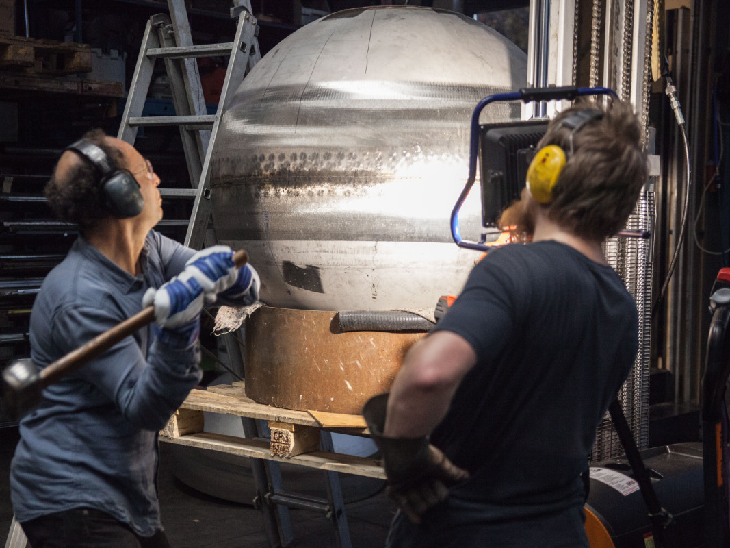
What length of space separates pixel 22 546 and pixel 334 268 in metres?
1.43

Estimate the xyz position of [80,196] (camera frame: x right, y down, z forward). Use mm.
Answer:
(-658, -180, 1807)

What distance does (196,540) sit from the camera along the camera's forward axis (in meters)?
4.21

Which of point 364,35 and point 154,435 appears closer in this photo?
point 154,435

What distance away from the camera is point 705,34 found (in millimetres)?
5091

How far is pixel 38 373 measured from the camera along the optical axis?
1.50 m

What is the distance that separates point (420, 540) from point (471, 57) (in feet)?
6.51

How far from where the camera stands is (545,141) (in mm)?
1470

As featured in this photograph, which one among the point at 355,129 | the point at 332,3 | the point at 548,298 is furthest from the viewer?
the point at 332,3

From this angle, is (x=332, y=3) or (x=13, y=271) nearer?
(x=13, y=271)

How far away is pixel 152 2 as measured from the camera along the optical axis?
6.70m

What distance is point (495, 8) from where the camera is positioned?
825 centimetres

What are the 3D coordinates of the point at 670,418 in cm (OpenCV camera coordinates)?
(179, 85, 463)

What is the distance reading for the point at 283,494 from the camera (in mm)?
3744

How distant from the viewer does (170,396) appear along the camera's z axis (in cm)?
168

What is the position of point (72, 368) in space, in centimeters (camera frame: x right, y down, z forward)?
(-57, 18, 152)

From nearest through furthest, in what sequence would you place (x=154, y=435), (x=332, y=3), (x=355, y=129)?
(x=154, y=435)
(x=355, y=129)
(x=332, y=3)

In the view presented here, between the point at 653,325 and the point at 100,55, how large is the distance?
4.78 meters

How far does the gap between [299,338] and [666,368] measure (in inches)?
127

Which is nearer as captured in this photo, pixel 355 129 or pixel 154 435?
pixel 154 435

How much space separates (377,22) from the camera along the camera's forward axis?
3.03 m

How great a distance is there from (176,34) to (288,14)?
3.94 metres

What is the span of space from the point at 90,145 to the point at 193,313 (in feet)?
1.69
